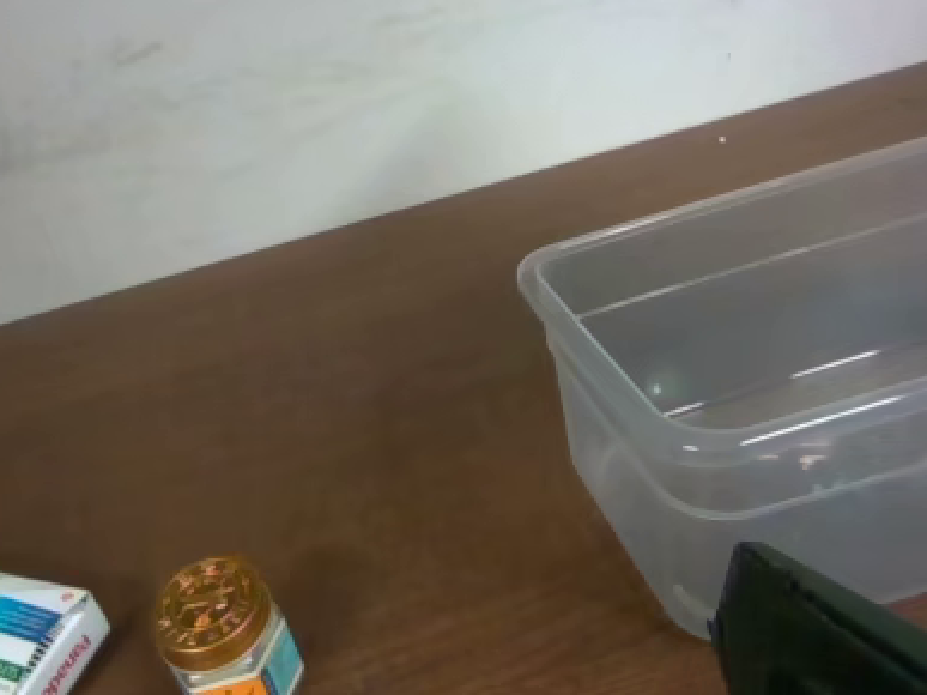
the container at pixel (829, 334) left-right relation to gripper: right
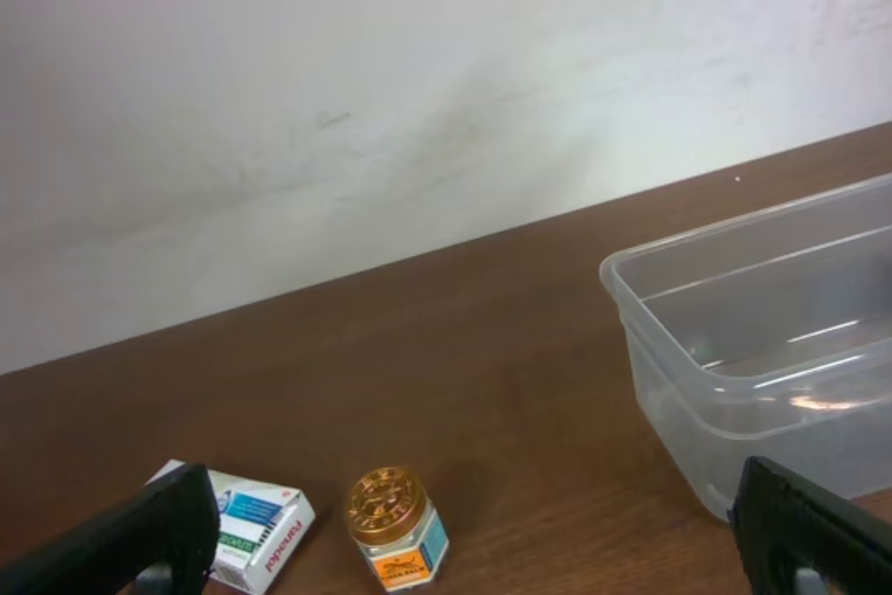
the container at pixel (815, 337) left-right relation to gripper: right
